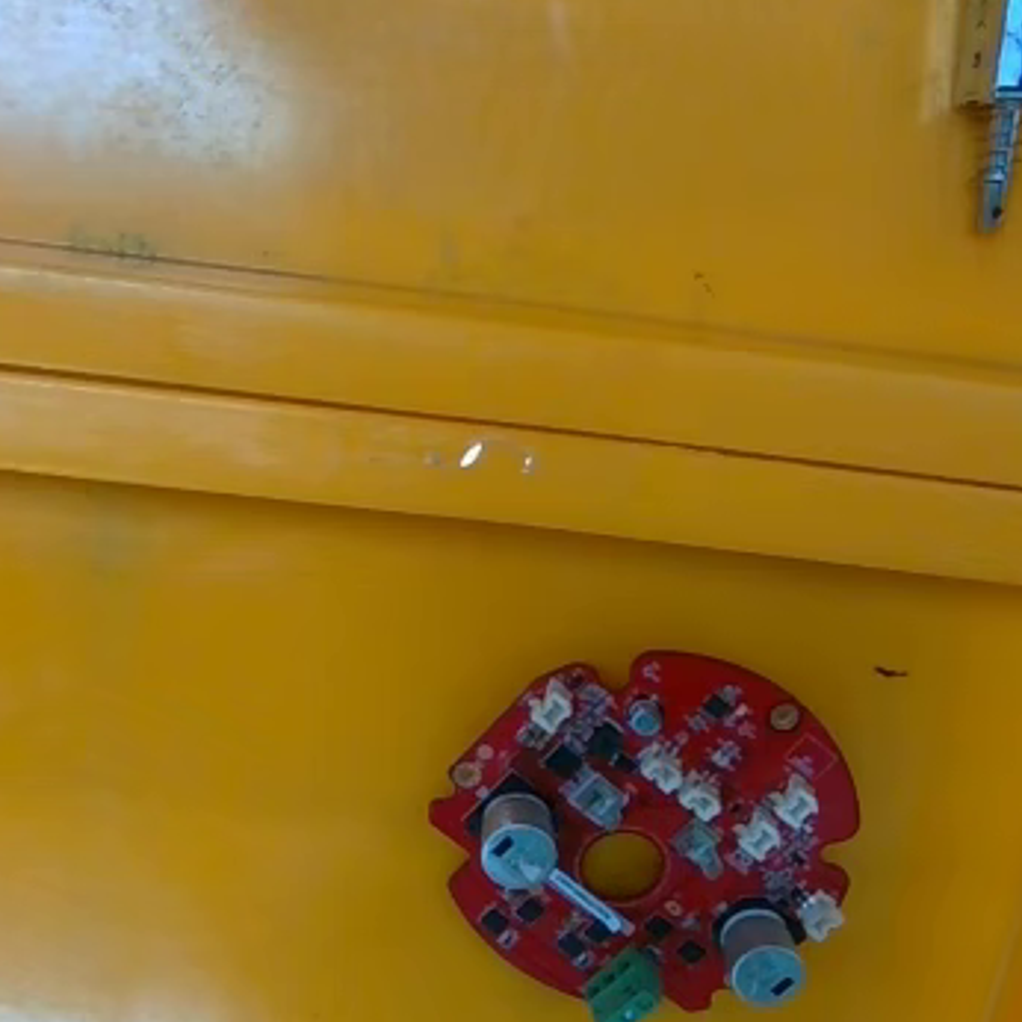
<question>How wide is the circuit board at [728, 790], for grasping purposes in centimeters? Tell me briefly.</question>
<answer>Around 9.1 cm across.</answer>
<question>how far away is the circuit board at [728, 790] from the camera in this shot
(in centimeters) Tell me briefly.</question>
<answer>Depth: 25.4 cm.</answer>
